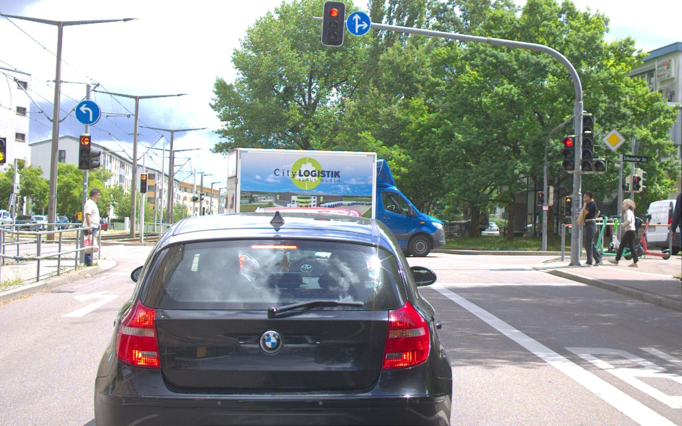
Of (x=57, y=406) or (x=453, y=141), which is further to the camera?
(x=453, y=141)

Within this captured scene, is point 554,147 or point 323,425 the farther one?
point 554,147

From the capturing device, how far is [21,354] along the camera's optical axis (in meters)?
11.8

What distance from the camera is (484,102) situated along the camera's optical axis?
58.5 m

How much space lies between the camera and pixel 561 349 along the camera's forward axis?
12886 mm

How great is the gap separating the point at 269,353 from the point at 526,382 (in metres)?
5.48

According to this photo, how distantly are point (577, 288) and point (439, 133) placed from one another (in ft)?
143

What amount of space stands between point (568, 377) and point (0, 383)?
483 centimetres

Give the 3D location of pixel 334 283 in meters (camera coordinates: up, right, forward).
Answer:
(-0.41, -0.02, 6.69)

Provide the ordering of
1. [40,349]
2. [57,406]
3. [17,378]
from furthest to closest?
1. [40,349]
2. [17,378]
3. [57,406]

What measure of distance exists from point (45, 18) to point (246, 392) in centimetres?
4981

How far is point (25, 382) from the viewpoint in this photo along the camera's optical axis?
10136 mm

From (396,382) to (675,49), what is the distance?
61.5 metres

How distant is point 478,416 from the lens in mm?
8584

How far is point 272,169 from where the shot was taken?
1481 inches

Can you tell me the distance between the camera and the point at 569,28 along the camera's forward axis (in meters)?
59.1

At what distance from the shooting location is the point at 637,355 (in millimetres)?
12509

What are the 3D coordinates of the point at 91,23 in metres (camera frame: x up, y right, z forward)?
(8.00, -10.77, 52.99)

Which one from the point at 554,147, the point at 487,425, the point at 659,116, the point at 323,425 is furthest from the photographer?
the point at 659,116

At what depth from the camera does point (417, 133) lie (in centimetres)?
7171

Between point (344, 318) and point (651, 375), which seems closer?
point (344, 318)

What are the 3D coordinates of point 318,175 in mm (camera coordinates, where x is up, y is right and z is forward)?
(1021, -632, 37899)

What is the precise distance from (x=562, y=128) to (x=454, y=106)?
10.6 meters
